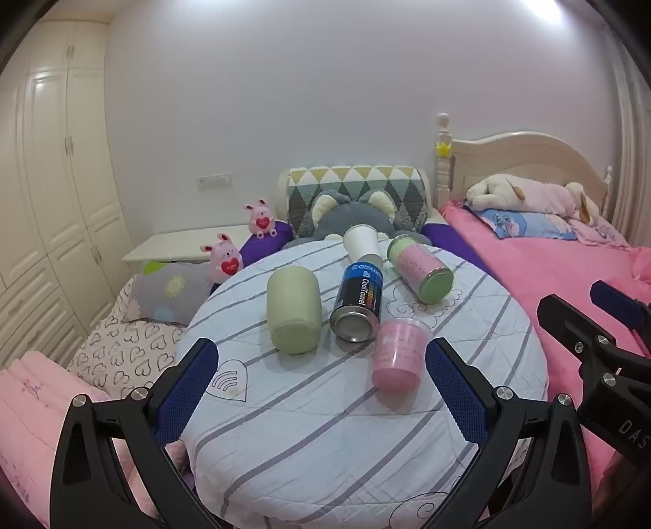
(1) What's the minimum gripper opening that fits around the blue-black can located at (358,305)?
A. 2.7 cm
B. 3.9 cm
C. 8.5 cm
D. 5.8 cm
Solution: D
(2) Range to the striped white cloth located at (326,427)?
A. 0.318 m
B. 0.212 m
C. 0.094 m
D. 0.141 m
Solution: B
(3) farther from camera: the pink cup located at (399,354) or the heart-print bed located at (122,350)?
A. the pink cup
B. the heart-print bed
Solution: B
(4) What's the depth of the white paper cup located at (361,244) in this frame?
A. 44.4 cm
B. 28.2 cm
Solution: A
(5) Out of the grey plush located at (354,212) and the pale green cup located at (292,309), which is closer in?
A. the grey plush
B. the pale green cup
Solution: B
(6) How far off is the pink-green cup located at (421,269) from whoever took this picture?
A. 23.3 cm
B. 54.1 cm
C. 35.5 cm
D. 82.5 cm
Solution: C
